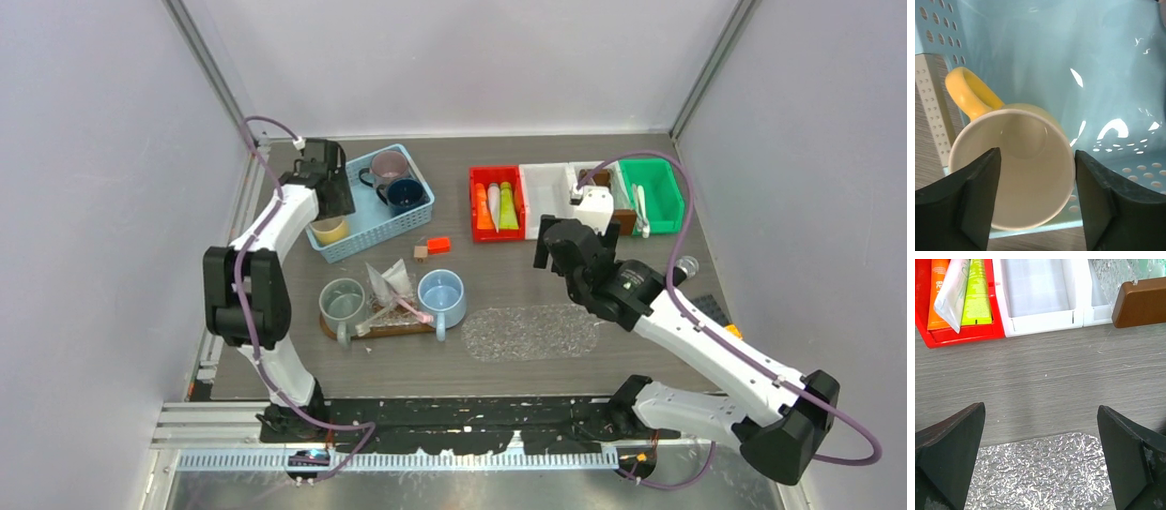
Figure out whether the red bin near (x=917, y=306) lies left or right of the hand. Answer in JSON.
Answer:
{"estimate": "left"}
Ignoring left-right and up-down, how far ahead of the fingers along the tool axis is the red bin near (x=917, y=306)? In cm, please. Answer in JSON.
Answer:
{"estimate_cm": 20.1}
